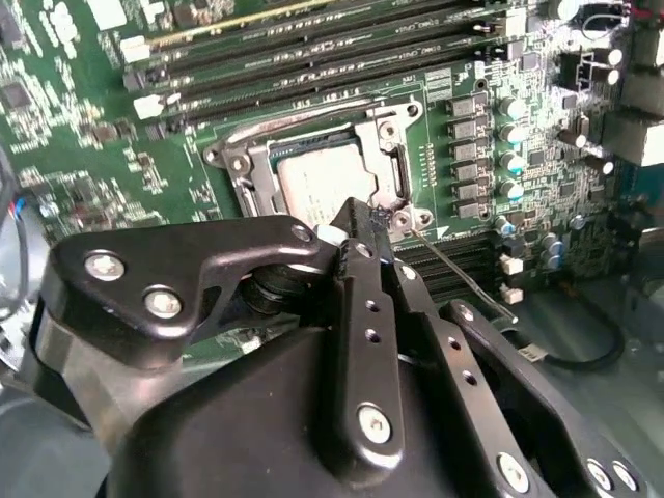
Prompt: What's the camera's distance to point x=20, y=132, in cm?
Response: 18.3 cm

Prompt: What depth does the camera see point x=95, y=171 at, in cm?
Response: 19.4 cm

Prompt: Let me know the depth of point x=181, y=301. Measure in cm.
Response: 7.2 cm

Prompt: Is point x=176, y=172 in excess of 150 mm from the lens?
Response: yes

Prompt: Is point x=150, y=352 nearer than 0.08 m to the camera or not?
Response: yes

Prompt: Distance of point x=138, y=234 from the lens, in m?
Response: 0.082 m

